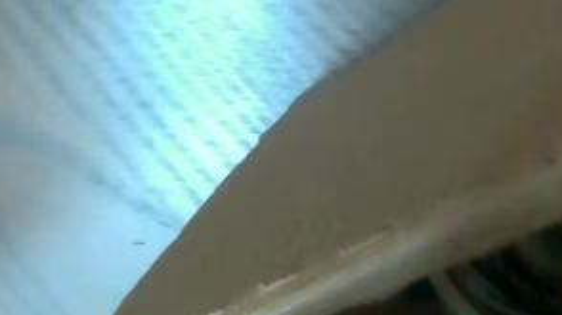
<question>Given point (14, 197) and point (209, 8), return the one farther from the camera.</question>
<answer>point (14, 197)</answer>
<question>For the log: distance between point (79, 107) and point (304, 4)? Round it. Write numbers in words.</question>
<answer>eight centimetres</answer>
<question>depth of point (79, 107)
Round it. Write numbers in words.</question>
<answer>nineteen centimetres</answer>
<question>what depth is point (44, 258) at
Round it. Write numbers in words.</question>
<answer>twenty-two centimetres</answer>
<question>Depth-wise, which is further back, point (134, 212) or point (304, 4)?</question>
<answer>point (134, 212)</answer>
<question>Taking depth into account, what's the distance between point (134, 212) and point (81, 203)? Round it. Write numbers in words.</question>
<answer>two centimetres</answer>
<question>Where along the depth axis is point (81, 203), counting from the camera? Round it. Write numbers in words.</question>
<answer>twenty centimetres</answer>
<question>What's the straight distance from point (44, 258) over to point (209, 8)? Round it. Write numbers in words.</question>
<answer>twelve centimetres</answer>
